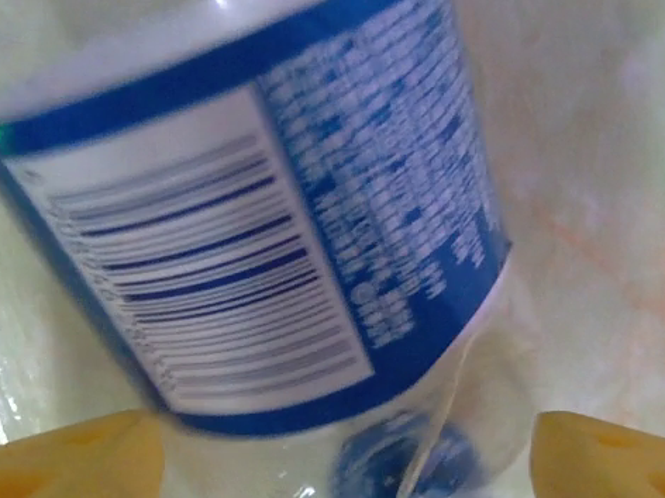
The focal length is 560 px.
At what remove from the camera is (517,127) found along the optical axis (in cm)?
12.2

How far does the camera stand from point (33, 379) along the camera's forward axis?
0.10 meters

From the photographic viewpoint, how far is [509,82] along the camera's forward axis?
119 millimetres

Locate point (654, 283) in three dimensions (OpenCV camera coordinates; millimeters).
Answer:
(84, 9, 143)

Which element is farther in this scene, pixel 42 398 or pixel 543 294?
pixel 543 294

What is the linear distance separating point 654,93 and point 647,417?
8.8cm

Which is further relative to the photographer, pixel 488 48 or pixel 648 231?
pixel 648 231

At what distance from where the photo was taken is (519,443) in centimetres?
14.1

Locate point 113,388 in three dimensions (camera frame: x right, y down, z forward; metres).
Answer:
(-0.043, 0.027, 0.108)

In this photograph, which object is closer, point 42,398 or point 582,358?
point 42,398

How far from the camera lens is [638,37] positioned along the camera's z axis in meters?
0.13

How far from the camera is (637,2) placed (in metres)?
0.12

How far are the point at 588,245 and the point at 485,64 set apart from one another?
0.171ft

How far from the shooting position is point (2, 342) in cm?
10.1

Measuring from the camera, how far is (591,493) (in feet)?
0.24

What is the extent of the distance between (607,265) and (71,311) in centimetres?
12.2

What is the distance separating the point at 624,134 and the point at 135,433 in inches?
4.84
